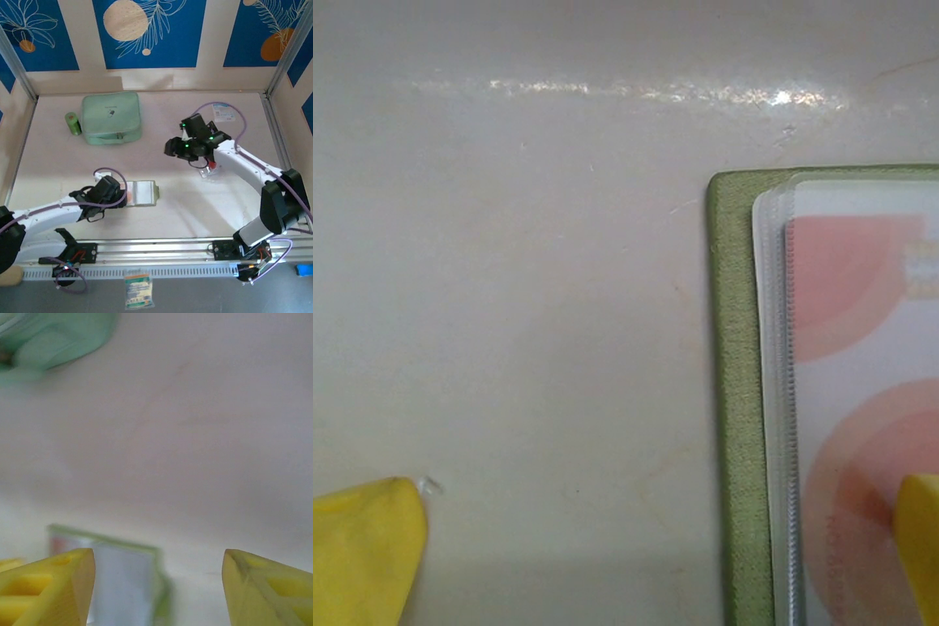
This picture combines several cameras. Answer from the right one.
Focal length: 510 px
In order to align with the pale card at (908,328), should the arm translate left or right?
right
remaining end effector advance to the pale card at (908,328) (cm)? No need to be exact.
roughly 2 centimeters
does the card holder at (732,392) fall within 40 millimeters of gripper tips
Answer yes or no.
yes
